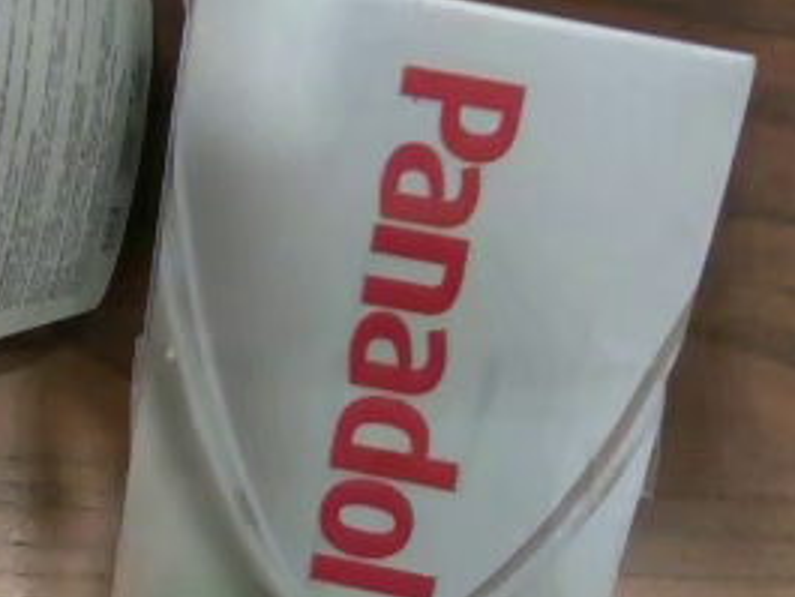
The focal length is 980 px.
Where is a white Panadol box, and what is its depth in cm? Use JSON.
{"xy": [454, 157], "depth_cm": 8.5}
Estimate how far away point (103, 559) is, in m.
0.120
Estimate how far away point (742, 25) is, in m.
0.110
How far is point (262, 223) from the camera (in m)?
0.087
